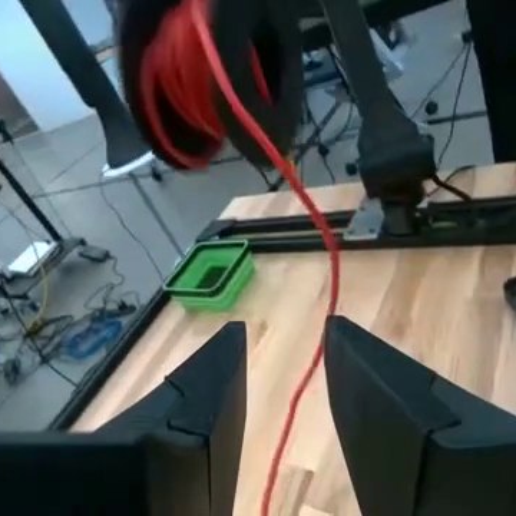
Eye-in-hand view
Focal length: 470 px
Gripper-to-coil at <194, 72> alignment offset, please. I need it in meters. Left by 0.027 m / up by 0.062 m.
The coil at <194, 72> — how far ahead of the fingertips along the approach axis in meters? 0.058 m.
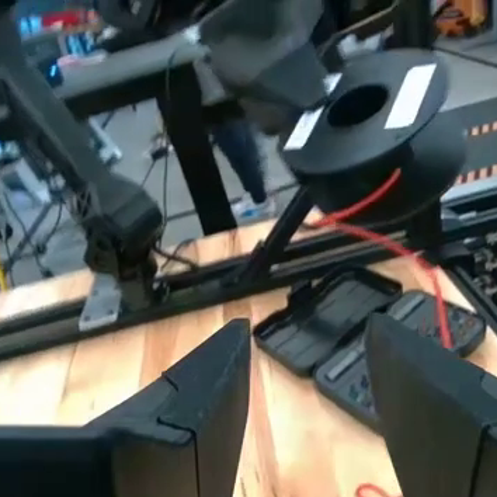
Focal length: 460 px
Gripper-to-black reel at <372, 120> alignment offset, please. I need it in meters. Right by 0.025 m / up by 0.046 m.
The hub at <386, 201> — how far ahead of the fingertips along the approach axis in meters? 0.072 m.
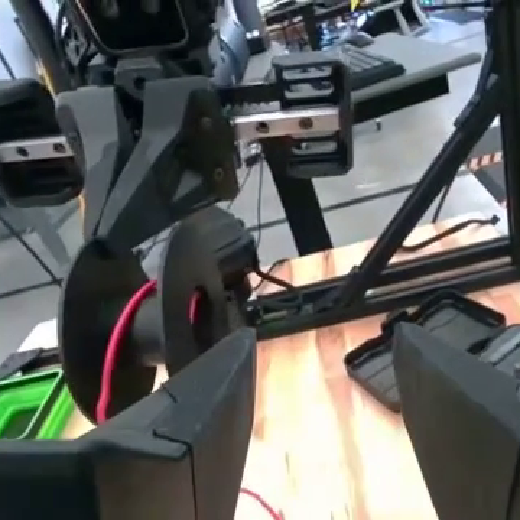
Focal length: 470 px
Gripper-to-reel at <113, 347> alignment offset, please. I need it in meters. Left by 0.064 m / down by 0.018 m.
The reel at <113, 347> — how far ahead of the fingertips along the approach axis in meters? 0.030 m.
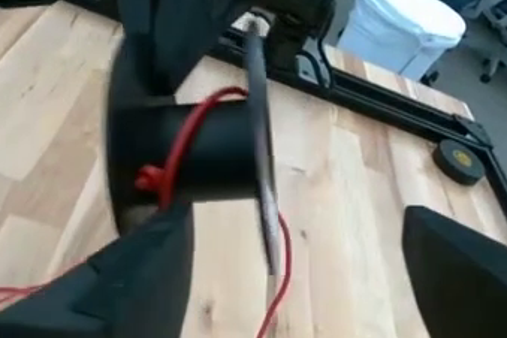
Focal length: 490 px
Gripper-to-reel at <187, 153> alignment offset, please. I need it in meters. Left by 0.027 m / up by 0.012 m.
The reel at <187, 153> — how far ahead of the fingertips along the approach axis in meters? 0.012 m.
